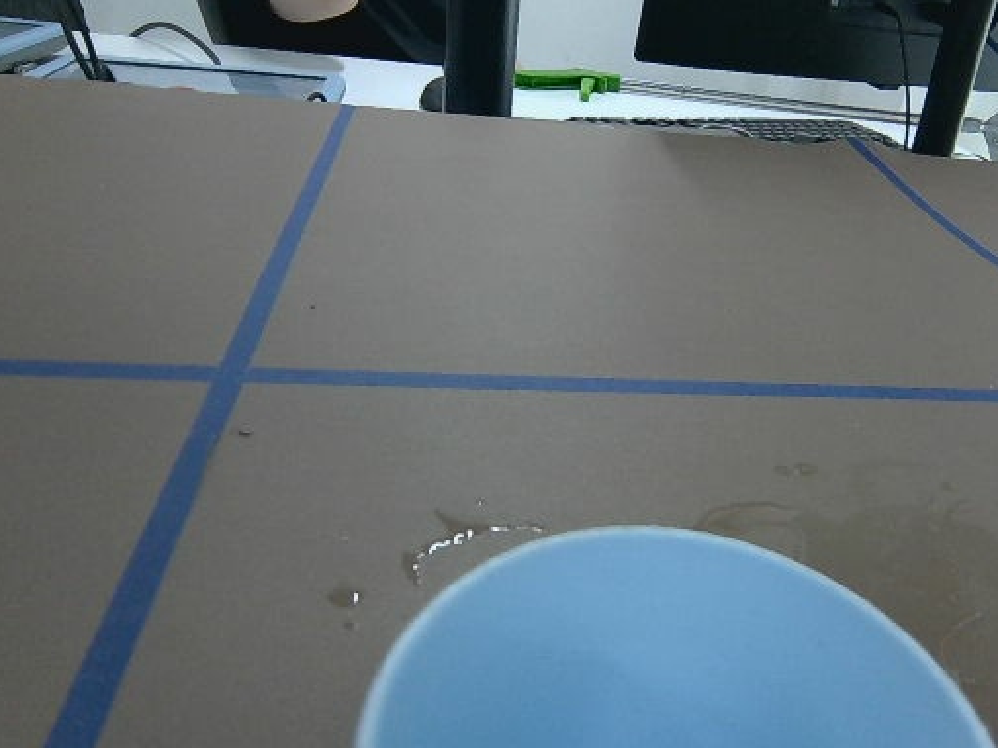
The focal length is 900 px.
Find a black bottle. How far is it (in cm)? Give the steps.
Position in the image: (482, 18)
Endpoints: (446, 13), (516, 18)
Span in the image = sqrt((516 - 446)**2 + (18 - 13)**2) = 70 px
Physical span ~ 6.8 cm
Depth = focal length * physical span / span in the image = 900 * 6.8 / 70 = 87.4 cm
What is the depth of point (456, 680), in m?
0.16
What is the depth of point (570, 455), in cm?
30.5
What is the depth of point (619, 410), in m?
0.34
